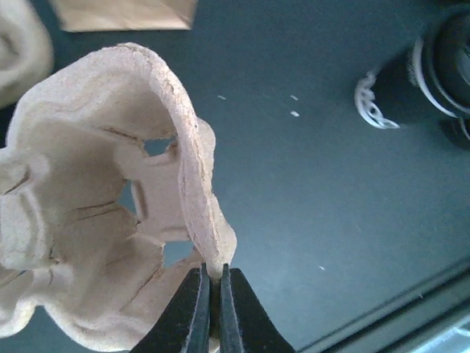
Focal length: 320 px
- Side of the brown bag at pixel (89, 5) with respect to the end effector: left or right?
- Left
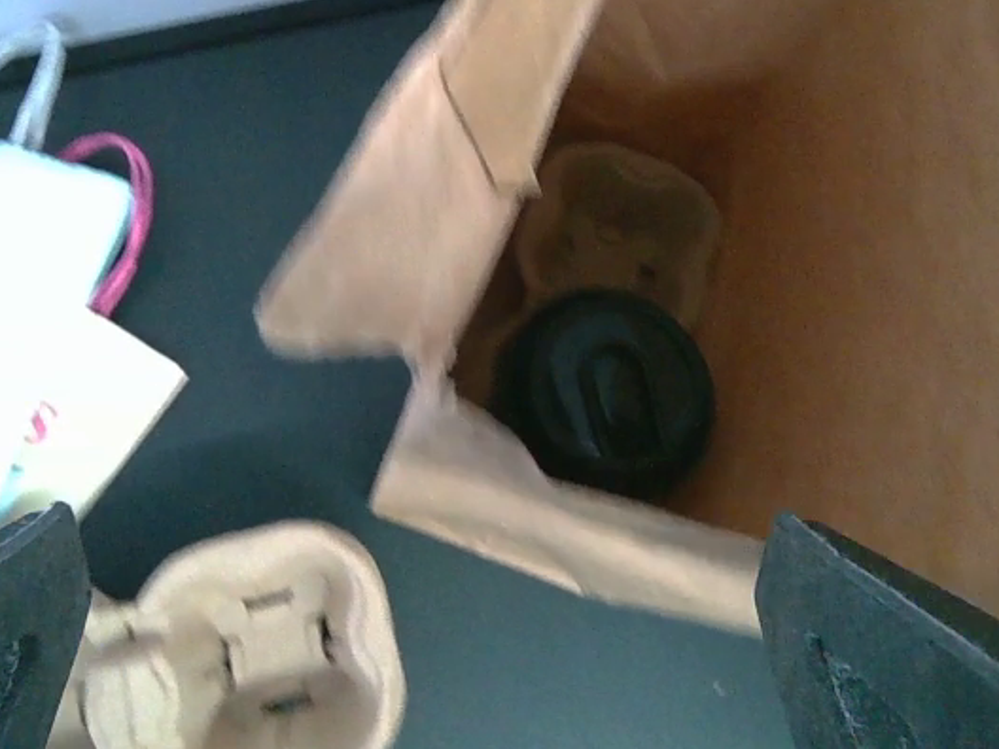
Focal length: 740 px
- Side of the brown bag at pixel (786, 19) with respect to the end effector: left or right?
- Right
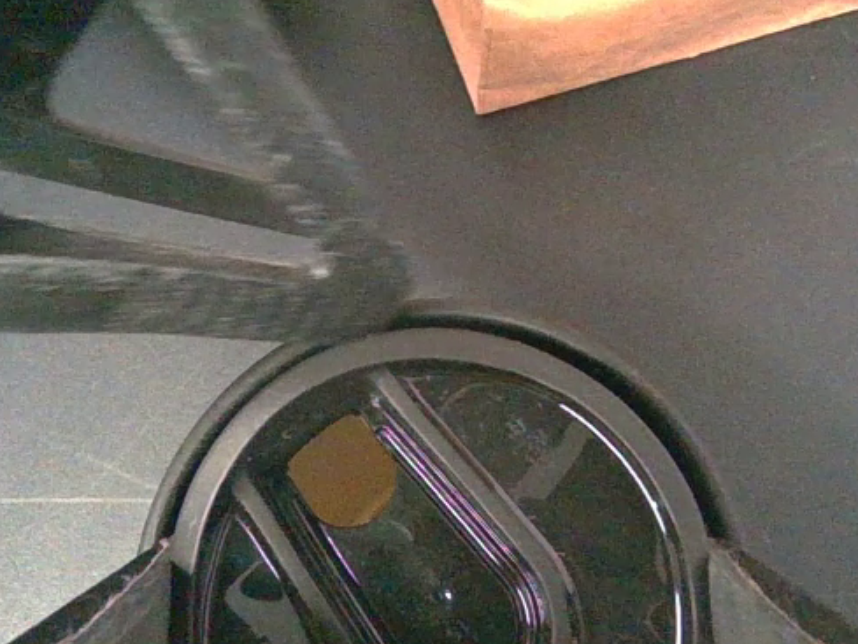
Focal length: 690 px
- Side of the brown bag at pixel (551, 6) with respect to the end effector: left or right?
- Right
